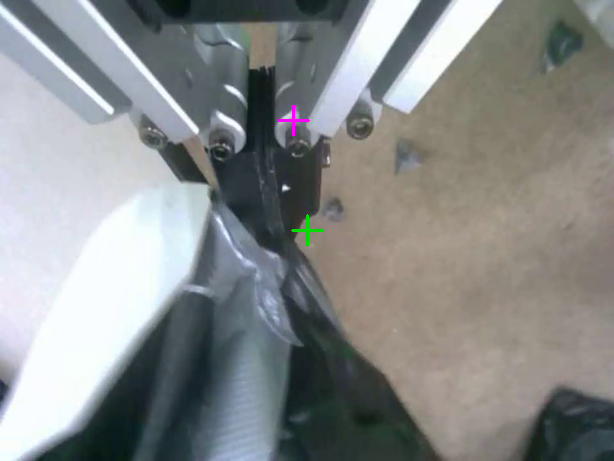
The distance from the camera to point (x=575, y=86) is 438 mm.
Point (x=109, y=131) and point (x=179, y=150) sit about 134 mm from each other.
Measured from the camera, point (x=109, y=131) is 559 mm away.
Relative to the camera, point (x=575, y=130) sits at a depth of 457 mm.
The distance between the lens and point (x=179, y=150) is 664 mm.
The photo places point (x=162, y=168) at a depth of 621 mm.
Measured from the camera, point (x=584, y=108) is 444 mm away.
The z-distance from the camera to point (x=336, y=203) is 601 mm.
